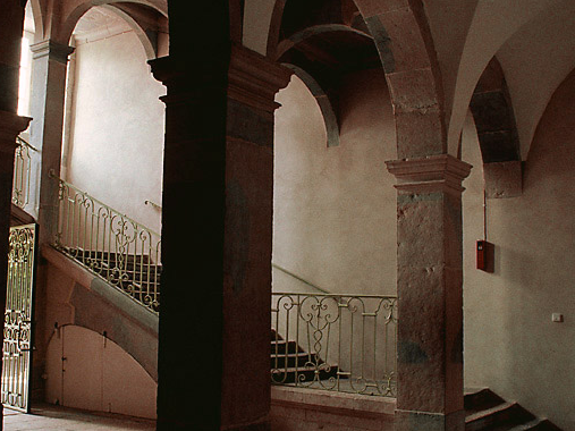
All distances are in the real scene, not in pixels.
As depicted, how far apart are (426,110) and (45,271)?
5247 mm

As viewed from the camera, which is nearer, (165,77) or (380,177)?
(165,77)

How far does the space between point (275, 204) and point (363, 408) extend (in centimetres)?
414

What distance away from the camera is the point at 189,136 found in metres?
3.67

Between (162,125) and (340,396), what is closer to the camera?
(340,396)

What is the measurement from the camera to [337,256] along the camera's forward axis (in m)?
9.32

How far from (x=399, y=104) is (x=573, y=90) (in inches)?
107

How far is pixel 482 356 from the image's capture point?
821 centimetres

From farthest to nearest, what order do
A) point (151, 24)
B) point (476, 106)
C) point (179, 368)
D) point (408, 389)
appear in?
1. point (151, 24)
2. point (476, 106)
3. point (408, 389)
4. point (179, 368)

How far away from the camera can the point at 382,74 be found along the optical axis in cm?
906

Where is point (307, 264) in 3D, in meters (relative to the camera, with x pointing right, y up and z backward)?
(0.28, -0.68, -9.57)

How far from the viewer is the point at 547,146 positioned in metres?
7.91

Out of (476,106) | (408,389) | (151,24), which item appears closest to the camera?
(408,389)

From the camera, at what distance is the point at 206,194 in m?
3.60

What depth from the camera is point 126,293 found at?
7.75 m

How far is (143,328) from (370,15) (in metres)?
3.94

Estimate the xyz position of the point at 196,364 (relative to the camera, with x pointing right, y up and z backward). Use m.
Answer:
(-0.46, -0.76, -3.55)

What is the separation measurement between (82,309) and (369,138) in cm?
416

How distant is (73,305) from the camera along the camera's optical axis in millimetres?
8319

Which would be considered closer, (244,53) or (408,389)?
(244,53)

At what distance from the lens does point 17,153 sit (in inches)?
353

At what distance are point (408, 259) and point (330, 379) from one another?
201cm

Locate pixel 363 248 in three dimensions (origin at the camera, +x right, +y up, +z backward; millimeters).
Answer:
(993, -436, -9107)
